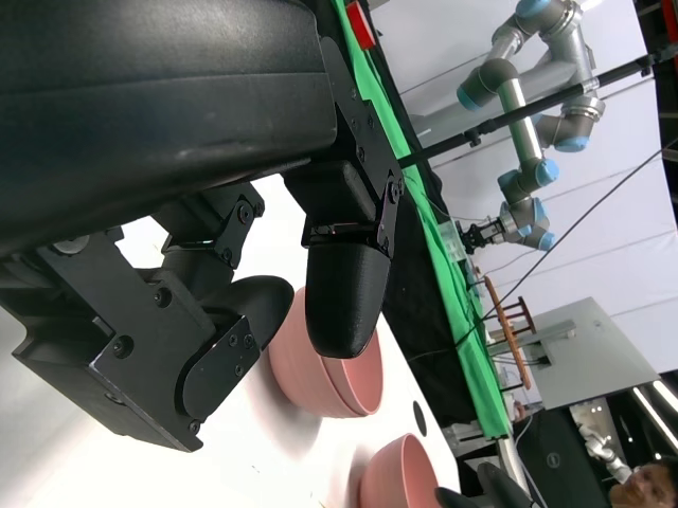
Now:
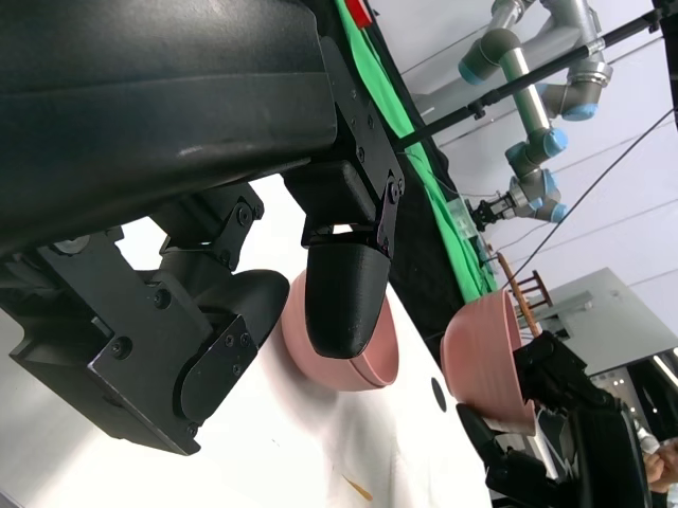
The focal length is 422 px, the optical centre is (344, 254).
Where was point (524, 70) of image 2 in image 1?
[521, 101]
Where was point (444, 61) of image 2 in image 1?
[443, 85]
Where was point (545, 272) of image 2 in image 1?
[530, 299]
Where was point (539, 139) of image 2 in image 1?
[531, 168]
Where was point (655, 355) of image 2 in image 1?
[634, 386]
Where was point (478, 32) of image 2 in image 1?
[477, 59]
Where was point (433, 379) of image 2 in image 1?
[415, 402]
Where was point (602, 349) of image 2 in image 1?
[582, 378]
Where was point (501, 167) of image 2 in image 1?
[493, 193]
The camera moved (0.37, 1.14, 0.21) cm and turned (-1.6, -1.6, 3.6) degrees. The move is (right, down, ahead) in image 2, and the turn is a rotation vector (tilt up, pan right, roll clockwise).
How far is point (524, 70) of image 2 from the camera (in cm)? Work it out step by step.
Same point in image 1: (521, 101)
Lens distortion: small
Corrected for the turn = (521, 101) rotated by (1.6, 1.6, -3.6) degrees = (526, 74)
Parallax in y = 74 - 70 = 4 px, too small to triangulate
Depth by eye ~ 136.1 cm
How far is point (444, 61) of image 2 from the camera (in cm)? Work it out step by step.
Same point in image 1: (443, 85)
Lens distortion: small
Corrected for the turn = (443, 85) rotated by (1.6, 1.6, -3.6) degrees = (445, 64)
Parallax in y = 64 - 61 = 3 px, too small to triangulate
Depth by eye ~ 210.6 cm
